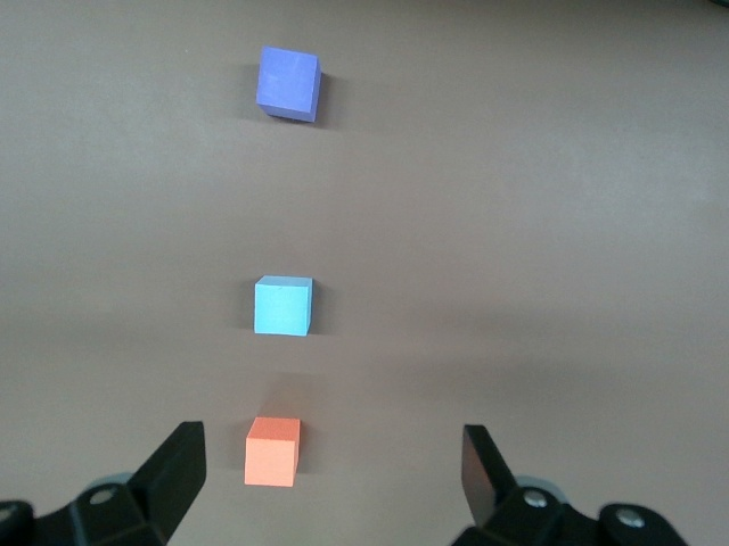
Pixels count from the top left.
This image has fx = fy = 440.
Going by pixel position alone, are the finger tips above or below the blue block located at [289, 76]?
below
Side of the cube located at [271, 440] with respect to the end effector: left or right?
left
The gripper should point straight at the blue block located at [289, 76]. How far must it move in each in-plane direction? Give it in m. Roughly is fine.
0.07 meters left; 0.24 meters up
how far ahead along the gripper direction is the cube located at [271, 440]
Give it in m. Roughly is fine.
roughly 0.37 meters
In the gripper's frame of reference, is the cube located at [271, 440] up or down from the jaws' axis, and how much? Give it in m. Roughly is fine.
0.19 meters down
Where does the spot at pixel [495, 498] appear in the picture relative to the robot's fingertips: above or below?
below
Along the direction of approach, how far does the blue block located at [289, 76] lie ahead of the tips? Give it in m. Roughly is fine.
roughly 0.34 meters
